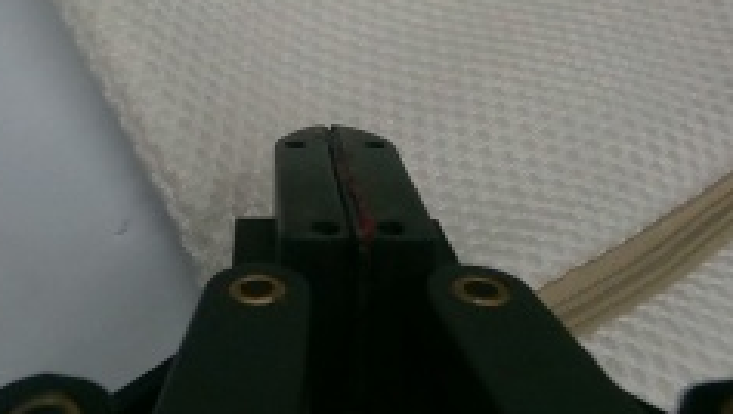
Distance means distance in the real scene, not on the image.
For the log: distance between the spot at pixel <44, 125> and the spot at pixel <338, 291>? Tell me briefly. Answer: Roughly 7.1 cm.
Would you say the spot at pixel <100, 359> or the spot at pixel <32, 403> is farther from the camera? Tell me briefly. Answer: the spot at pixel <100, 359>
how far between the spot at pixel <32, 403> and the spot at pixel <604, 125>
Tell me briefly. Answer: Approximately 13.4 cm.
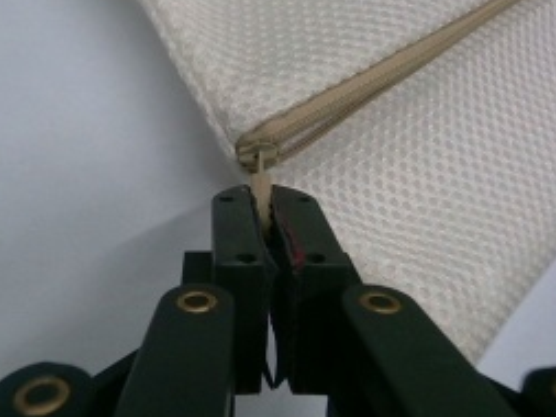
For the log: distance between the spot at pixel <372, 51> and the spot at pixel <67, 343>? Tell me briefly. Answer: Roughly 12.4 cm.
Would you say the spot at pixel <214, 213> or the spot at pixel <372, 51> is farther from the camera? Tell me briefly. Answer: the spot at pixel <372, 51>
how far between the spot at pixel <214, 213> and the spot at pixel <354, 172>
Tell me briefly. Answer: Approximately 6.3 cm.
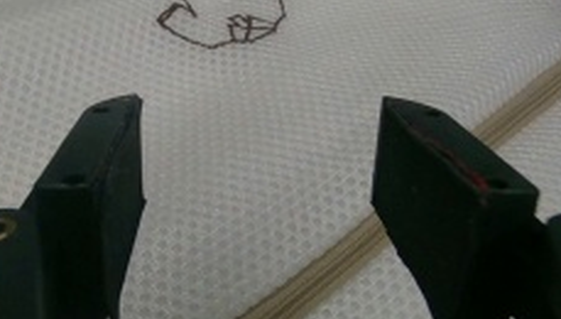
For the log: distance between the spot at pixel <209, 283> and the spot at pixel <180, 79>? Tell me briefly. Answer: Roughly 8.1 cm.
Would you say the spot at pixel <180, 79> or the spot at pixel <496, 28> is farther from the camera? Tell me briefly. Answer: the spot at pixel <496, 28>
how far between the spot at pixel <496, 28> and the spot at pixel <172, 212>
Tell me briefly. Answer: Approximately 18.0 cm.
